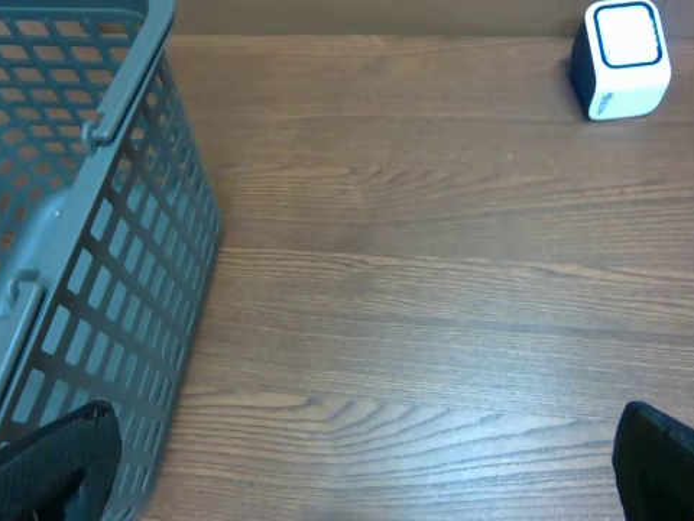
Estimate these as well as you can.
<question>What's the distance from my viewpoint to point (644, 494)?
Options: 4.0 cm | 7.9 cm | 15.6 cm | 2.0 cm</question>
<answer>7.9 cm</answer>
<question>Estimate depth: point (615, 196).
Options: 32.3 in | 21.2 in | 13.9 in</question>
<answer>21.2 in</answer>
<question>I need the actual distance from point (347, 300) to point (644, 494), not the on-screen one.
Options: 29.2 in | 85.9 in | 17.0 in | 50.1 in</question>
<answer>17.0 in</answer>
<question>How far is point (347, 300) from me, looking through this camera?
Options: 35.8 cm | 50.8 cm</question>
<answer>50.8 cm</answer>
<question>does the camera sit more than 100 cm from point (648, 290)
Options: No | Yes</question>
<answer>No</answer>
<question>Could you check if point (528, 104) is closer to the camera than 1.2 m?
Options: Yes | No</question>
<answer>Yes</answer>
